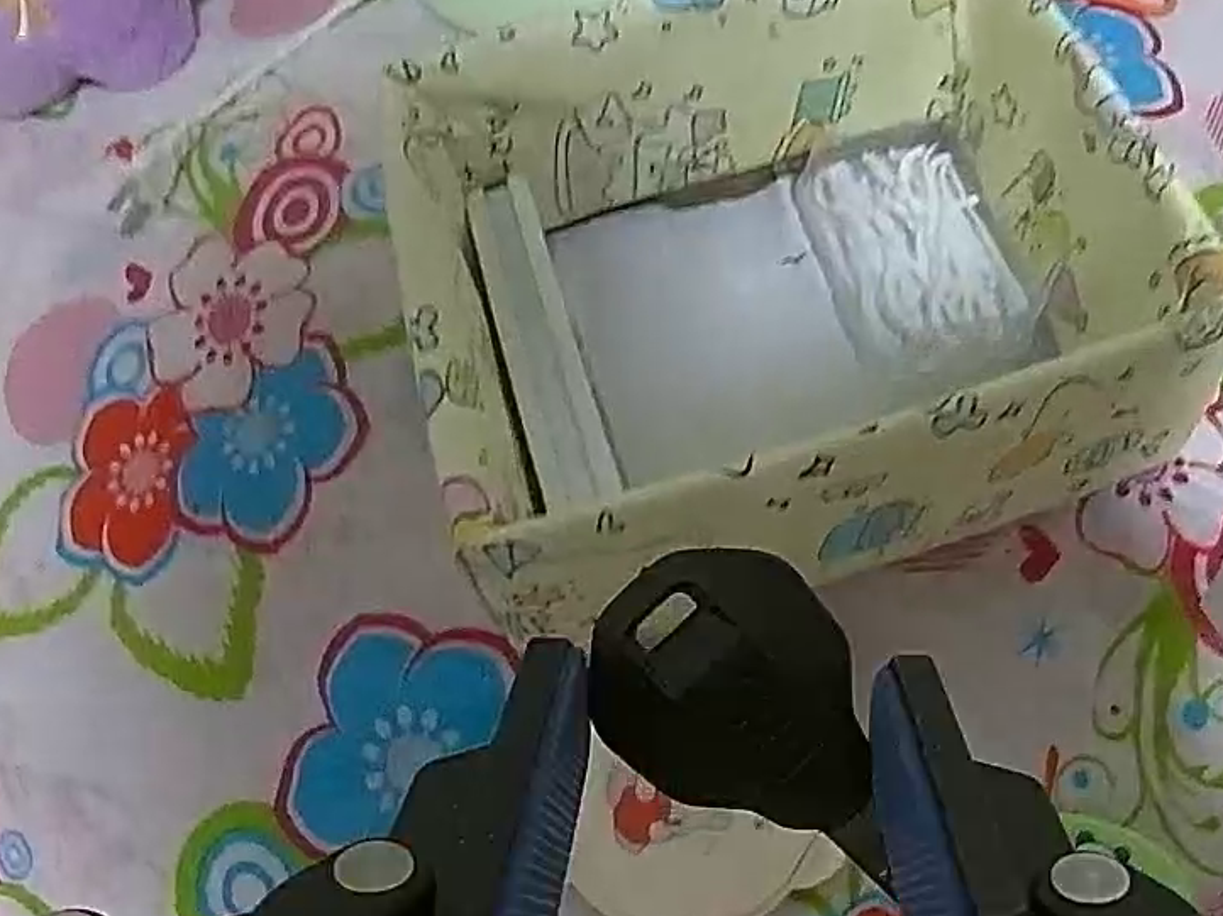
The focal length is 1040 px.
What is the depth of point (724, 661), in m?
0.120
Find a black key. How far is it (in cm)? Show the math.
Location: (724, 695)
Opposite edges: (731, 547), (731, 808)
Size in pixels = 808 - 547 = 261 px
Physical size ≈ 3.2 cm
Distance from the camera = focal length × physical size / size in pixels = 1040 × 3.2 / 261 = 12.8 cm
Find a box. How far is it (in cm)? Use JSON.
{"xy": [847, 488], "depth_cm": 22.6}
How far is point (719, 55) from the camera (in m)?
0.301
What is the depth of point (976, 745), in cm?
27.6
